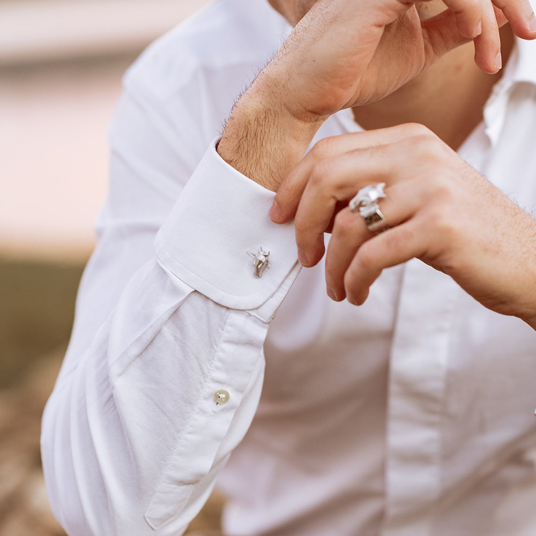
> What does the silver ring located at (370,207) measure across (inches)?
0.9 in
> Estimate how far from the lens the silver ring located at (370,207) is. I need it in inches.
22.6 in
